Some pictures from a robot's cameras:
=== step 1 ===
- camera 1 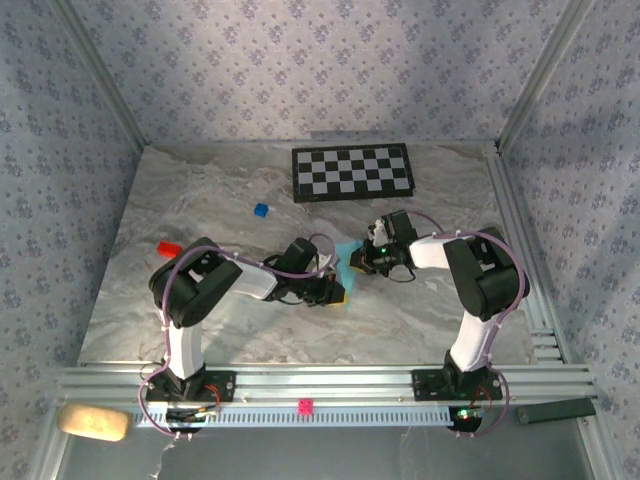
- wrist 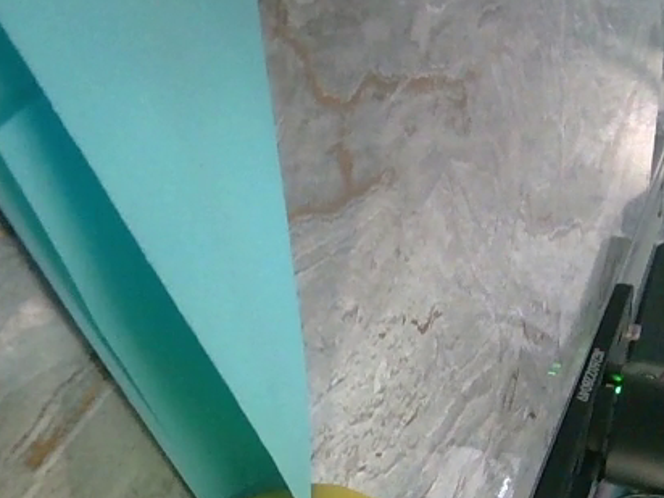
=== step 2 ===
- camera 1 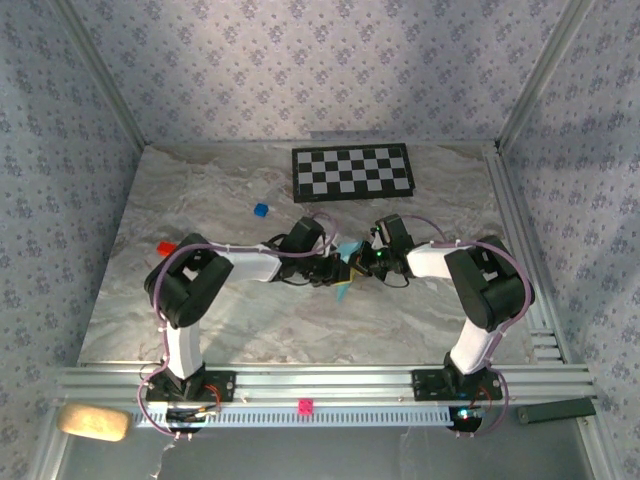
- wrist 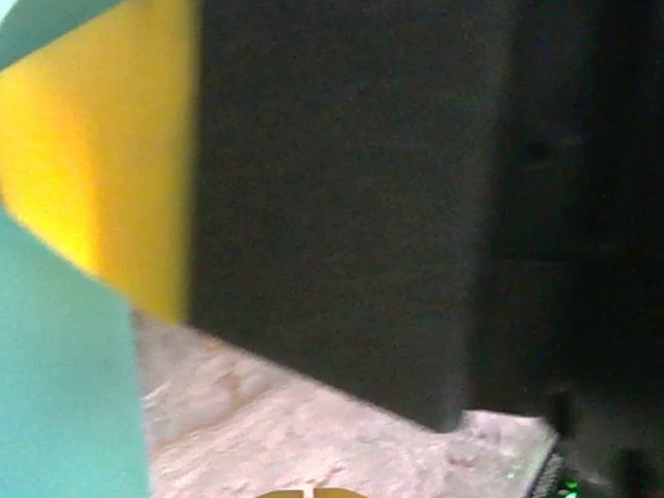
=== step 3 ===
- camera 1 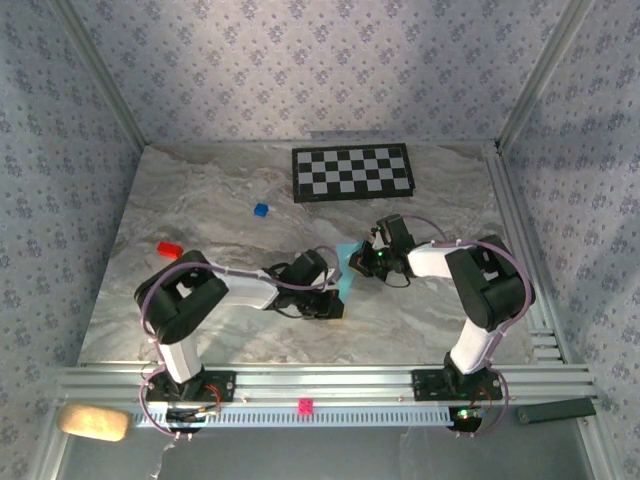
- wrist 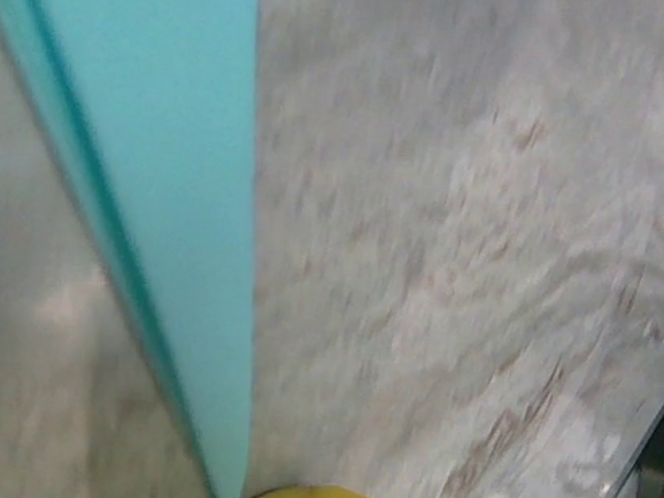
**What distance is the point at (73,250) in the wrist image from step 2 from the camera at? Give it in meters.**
about 0.072 meters

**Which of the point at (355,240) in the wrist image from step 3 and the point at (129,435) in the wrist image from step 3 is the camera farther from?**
the point at (355,240) in the wrist image from step 3

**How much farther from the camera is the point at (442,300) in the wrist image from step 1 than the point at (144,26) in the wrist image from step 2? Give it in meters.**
0.088 meters

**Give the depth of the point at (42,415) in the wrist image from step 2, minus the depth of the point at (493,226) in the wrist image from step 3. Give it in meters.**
-0.021 meters

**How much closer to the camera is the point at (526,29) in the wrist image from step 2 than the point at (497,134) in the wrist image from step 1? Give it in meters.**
0.097 meters

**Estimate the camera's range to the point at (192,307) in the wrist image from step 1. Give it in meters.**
about 0.064 meters

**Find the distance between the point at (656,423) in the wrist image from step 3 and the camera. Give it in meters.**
about 0.254 meters

